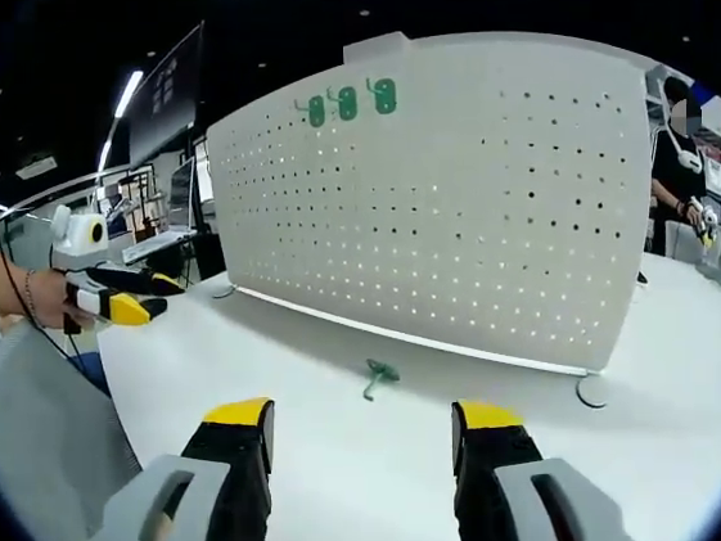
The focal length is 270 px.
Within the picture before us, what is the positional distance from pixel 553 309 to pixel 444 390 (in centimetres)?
15.4

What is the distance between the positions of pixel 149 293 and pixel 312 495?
29.8 cm

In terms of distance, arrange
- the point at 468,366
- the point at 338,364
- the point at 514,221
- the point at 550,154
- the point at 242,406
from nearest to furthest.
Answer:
the point at 242,406
the point at 550,154
the point at 514,221
the point at 468,366
the point at 338,364

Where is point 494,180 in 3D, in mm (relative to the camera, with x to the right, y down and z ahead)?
(135, -91, 241)

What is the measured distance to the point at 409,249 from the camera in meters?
0.321

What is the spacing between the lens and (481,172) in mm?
246

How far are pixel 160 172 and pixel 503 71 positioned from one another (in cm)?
551.9

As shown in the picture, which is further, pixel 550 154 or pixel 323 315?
pixel 323 315

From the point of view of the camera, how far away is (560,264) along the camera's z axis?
0.747 ft

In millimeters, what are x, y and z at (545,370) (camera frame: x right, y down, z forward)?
(232, 124, 266)

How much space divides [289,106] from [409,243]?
264 mm

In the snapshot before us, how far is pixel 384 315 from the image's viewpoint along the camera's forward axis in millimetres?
374

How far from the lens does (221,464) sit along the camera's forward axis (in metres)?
0.051

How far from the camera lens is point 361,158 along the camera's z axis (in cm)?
31.1

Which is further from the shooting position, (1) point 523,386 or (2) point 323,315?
(2) point 323,315

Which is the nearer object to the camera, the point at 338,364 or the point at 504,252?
the point at 504,252

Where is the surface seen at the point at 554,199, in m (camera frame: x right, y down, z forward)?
(0.191, -0.071, 0.212)

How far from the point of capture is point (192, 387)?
0.924ft

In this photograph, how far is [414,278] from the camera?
330mm

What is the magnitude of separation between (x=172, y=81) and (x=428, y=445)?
102.7 centimetres

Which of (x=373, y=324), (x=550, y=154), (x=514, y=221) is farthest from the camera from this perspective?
(x=373, y=324)

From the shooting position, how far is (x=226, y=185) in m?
0.478

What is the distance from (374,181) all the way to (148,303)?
53.8 centimetres
